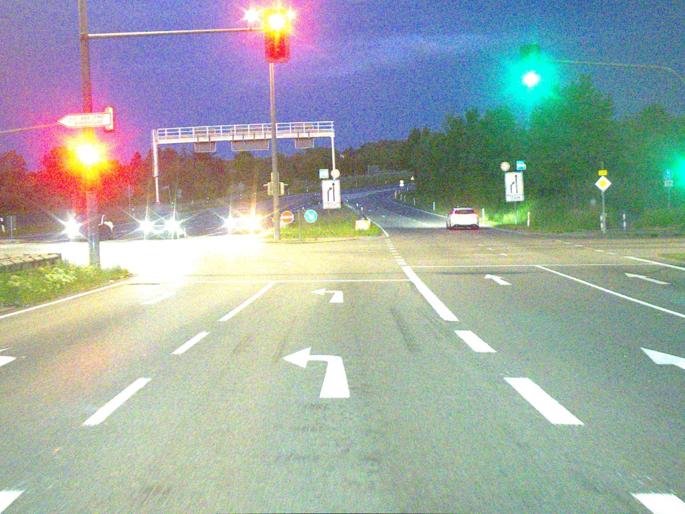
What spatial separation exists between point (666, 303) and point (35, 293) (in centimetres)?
1141

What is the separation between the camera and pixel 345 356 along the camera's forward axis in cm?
1665

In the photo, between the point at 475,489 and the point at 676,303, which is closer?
the point at 475,489

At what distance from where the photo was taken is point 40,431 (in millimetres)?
10642

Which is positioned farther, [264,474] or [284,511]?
[264,474]

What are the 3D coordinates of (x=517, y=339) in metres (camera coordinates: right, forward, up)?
(2.27, 19.03, -1.06)

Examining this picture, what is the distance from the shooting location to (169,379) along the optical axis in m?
14.2

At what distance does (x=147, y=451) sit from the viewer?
9.76 meters

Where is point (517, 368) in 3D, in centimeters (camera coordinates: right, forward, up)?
(183, 1531, -115)

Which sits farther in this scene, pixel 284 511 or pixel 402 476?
pixel 402 476

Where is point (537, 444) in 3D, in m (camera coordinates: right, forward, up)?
(1.34, 10.13, -1.29)

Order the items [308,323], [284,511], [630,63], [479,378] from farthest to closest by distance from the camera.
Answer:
[630,63]
[308,323]
[479,378]
[284,511]

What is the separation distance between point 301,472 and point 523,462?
146 centimetres

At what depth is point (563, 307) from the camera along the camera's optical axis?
25.4 meters

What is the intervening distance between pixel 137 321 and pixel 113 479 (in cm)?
1389

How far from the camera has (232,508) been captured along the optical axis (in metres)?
7.80

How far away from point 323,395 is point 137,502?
16.5 ft

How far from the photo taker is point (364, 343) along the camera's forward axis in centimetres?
1824

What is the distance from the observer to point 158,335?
64.6 ft

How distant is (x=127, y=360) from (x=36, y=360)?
99cm

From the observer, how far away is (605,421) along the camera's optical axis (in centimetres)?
1133

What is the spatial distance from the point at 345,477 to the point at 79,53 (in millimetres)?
30550

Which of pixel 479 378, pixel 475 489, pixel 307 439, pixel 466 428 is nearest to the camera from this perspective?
pixel 475 489
